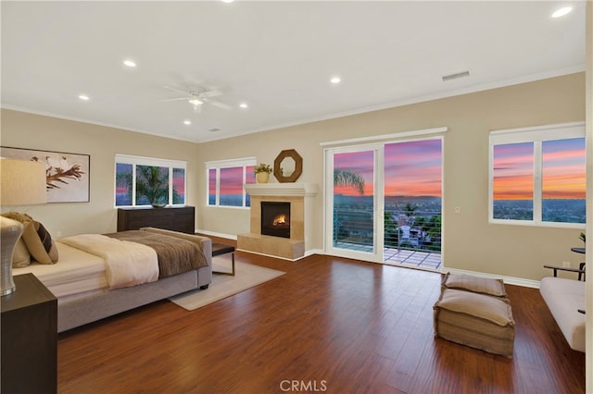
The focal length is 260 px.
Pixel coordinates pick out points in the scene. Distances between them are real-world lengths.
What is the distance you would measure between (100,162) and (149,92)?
290 centimetres

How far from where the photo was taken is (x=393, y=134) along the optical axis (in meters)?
4.66

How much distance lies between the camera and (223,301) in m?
3.13

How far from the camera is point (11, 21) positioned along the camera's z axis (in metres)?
2.49

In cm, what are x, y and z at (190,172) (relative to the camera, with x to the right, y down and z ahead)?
(-320, -74, 800)

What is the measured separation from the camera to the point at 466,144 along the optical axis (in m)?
4.04

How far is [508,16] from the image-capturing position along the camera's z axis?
239 cm

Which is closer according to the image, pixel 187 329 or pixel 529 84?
pixel 187 329

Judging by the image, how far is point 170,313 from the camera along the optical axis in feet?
9.17

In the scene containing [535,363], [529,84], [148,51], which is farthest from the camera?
[529,84]

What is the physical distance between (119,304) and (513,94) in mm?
5507

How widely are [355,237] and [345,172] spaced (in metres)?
1.31

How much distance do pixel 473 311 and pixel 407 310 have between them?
85 cm

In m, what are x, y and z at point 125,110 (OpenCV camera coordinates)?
(-3.34, -1.69, 5.18)

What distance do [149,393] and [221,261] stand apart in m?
3.18

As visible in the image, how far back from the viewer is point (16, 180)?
1.45 m

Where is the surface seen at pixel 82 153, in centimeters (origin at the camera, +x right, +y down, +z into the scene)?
(-466, -96, 575)

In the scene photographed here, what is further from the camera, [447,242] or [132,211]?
[132,211]

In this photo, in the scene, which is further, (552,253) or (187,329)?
(552,253)

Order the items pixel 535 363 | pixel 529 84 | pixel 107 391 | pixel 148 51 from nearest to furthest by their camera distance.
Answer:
1. pixel 107 391
2. pixel 535 363
3. pixel 148 51
4. pixel 529 84

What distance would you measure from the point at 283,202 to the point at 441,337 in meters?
3.91

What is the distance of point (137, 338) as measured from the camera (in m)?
2.34

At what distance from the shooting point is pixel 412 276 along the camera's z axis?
4129 millimetres
